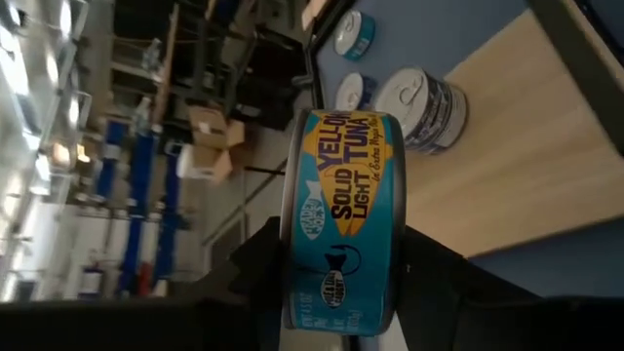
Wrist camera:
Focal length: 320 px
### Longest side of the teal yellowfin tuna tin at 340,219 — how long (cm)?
6.9 centimetres

